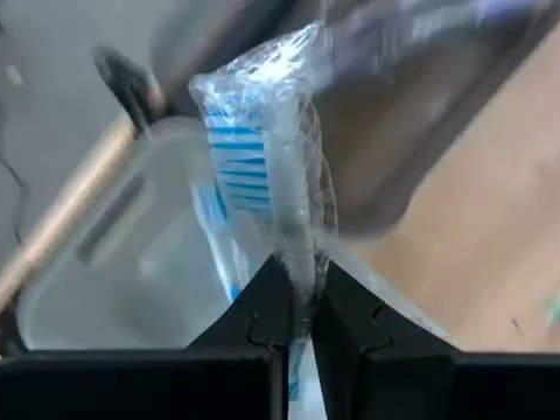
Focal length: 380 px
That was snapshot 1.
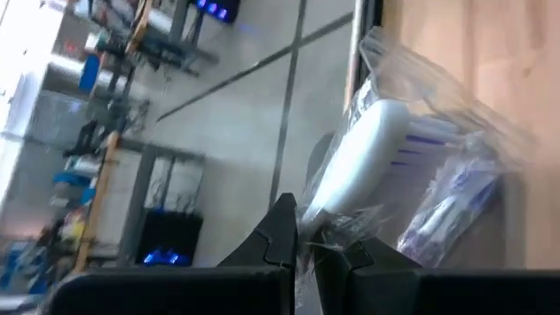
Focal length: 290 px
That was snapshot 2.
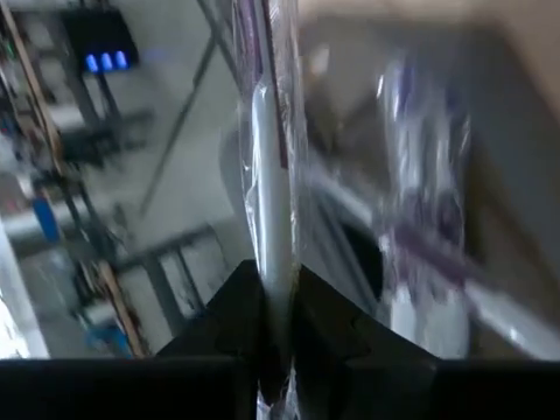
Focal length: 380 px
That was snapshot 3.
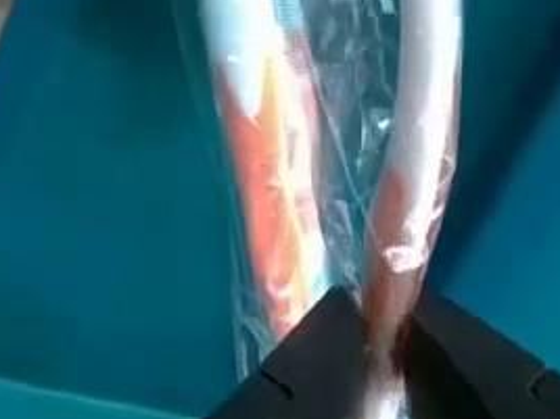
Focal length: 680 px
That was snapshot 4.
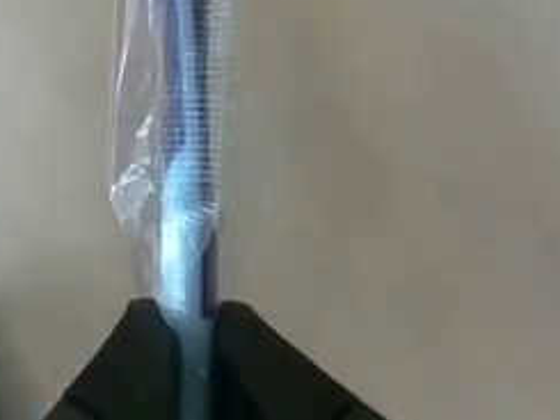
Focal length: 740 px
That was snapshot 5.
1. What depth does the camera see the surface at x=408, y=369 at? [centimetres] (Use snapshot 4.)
approximately 9.6 centimeters
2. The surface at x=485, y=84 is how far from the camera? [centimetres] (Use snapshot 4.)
approximately 17.3 centimeters
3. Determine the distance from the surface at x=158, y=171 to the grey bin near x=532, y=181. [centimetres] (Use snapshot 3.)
approximately 376.9 centimeters
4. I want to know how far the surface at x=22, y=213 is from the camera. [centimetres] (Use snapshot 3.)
approximately 362.7 centimeters
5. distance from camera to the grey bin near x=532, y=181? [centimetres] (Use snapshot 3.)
approximately 17.2 centimeters
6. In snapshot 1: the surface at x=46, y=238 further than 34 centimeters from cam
nope
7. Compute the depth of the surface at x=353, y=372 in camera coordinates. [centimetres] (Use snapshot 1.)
approximately 6.1 centimeters
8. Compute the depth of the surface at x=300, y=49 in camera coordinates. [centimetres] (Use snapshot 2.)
approximately 206.4 centimeters
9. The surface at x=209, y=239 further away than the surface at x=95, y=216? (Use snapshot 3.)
nope
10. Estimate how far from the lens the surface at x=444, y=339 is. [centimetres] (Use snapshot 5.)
approximately 18.1 centimeters
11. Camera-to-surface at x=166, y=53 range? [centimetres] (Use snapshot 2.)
approximately 336.6 centimeters
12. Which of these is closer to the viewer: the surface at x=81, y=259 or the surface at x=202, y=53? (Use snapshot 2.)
the surface at x=81, y=259
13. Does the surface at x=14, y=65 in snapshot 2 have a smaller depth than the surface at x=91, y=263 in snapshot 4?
nope
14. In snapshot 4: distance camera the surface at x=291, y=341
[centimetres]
approximately 8.2 centimeters
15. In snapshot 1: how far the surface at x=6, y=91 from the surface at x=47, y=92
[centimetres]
approximately 16.4 centimeters
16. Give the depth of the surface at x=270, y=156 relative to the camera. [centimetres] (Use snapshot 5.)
approximately 18.1 centimeters
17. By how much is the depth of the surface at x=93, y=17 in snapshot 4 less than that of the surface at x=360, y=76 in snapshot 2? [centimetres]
17.7 centimeters
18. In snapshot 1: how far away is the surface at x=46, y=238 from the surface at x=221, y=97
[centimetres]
approximately 24.1 centimeters
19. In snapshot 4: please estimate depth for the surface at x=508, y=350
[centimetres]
approximately 7.8 centimeters
